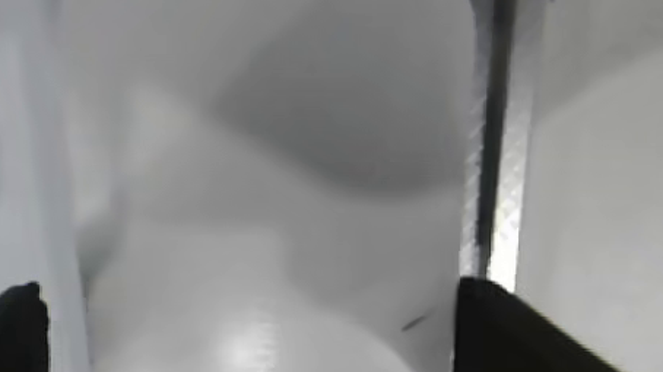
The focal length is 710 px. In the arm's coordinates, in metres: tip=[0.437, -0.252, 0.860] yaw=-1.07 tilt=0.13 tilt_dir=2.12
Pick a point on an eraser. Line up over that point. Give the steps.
Eraser: at (273, 250)
Spot straight below the gripper: (246, 323)
Offset right in the image: about 0.004 m
Offset up in the image: about 0.013 m
Image right, in the arm's axes = (cos(yaw), sin(yaw)) = (cos(-1.07), sin(-1.07)) = (0.480, -0.877)
Image up, in the arm's axes = (-sin(yaw), cos(yaw)) = (0.877, 0.480)
Move = offset right * image right + offset up * image up = 0.004 * (0.480, -0.877) + 0.013 * (0.877, 0.480) = (0.013, 0.003) m
Target = tip + move = (0.437, -0.252) + (0.013, 0.003) = (0.450, -0.249) m
Length of the move = sqrt(0.013^2 + 0.003^2) = 0.013 m
Lined up already (within 0.02 m)? 0.013 < 0.02, so yes
